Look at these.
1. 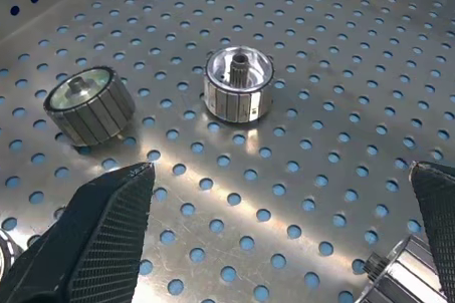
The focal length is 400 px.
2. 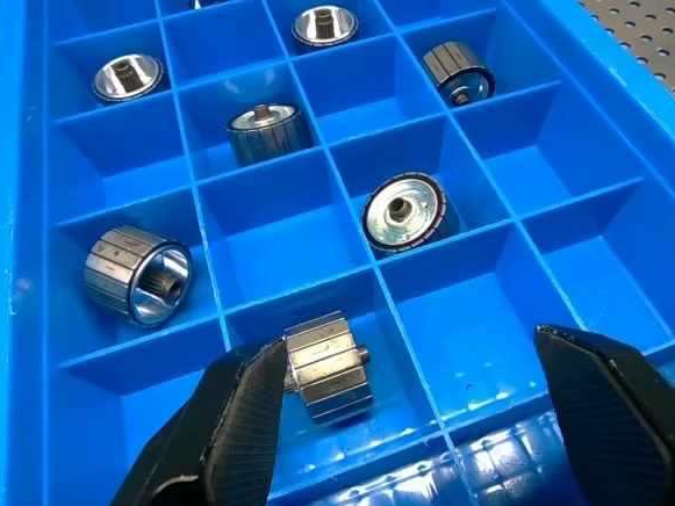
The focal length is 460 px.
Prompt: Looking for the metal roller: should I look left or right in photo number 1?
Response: left

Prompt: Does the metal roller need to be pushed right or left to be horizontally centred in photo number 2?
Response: right

